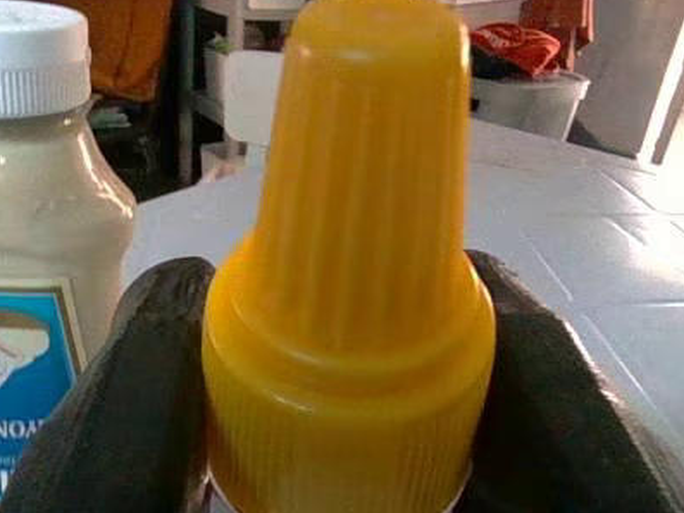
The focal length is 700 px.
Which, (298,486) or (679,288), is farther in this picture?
(679,288)

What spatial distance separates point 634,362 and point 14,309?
0.270 meters

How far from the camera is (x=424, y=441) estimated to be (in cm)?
6.4

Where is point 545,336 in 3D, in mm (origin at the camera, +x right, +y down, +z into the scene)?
(20, 8, 73)

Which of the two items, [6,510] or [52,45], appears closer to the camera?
[6,510]

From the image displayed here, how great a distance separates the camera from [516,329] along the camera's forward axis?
0.243ft

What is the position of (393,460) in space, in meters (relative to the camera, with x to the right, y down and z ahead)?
(0.005, 0.018, 0.064)

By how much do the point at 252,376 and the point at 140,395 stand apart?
10 millimetres

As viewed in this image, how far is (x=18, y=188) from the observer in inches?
5.88

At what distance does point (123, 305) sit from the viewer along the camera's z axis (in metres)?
0.077

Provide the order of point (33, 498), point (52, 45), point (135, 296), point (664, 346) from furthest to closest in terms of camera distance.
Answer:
point (664, 346) → point (52, 45) → point (135, 296) → point (33, 498)

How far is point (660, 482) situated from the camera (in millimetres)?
60

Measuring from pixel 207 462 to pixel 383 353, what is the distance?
0.075 feet

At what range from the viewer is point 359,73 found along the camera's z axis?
5.6cm

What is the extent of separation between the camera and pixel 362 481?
0.066m

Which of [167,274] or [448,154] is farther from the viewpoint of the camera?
[167,274]

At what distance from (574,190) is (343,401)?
1.645 ft

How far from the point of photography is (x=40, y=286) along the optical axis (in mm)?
159

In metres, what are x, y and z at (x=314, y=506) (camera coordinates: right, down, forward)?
(-0.003, 0.024, 0.068)

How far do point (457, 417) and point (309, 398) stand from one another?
14mm

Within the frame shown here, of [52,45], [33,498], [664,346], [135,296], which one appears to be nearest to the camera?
[33,498]

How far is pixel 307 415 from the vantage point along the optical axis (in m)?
0.062
